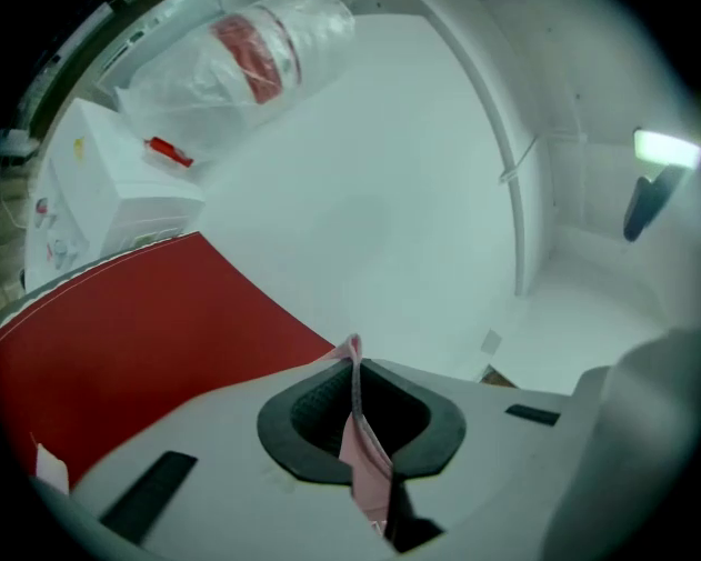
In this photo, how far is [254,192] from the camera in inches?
14.81

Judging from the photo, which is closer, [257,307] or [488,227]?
[257,307]

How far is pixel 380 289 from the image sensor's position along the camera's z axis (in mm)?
626

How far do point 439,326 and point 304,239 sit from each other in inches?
33.16

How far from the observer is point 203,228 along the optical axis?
1.158 feet

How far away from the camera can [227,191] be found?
347 millimetres

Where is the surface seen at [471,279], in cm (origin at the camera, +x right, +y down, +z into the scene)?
(69.7, -0.5, 84.6)

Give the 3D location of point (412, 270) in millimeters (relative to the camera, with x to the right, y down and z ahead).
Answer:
(250, -40, 652)

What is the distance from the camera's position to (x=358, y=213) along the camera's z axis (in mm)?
496

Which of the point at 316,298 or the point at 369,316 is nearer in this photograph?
the point at 316,298

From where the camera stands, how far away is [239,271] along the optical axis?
1.399 feet

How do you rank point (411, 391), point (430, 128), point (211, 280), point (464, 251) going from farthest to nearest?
point (464, 251), point (430, 128), point (211, 280), point (411, 391)

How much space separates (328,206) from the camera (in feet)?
1.499

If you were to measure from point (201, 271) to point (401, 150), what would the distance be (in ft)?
2.165

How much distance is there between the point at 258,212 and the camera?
397mm

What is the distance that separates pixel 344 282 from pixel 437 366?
1017 millimetres

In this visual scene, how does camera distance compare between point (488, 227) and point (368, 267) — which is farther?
point (488, 227)

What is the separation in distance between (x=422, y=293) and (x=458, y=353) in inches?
33.62

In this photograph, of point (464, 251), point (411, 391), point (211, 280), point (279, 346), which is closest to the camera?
point (411, 391)

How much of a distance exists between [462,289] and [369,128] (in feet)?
2.904

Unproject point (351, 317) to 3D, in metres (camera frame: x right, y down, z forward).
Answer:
(0.004, 0.137, 0.621)

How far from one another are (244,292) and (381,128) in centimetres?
63.1

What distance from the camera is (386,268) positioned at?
60.2cm
